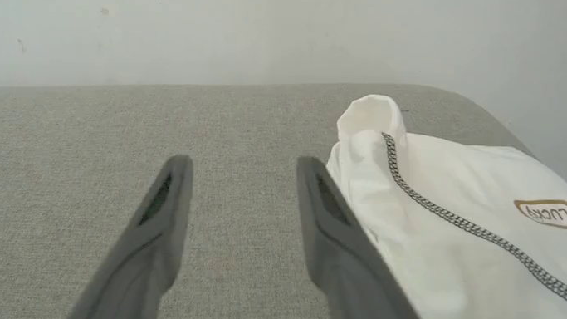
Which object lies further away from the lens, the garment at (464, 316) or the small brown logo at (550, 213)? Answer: That would be the small brown logo.
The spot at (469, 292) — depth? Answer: It's 18.3 cm away.
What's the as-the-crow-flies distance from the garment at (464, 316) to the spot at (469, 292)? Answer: About 1.3 cm.
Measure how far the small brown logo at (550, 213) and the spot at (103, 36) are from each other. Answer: Roughly 50.8 cm.
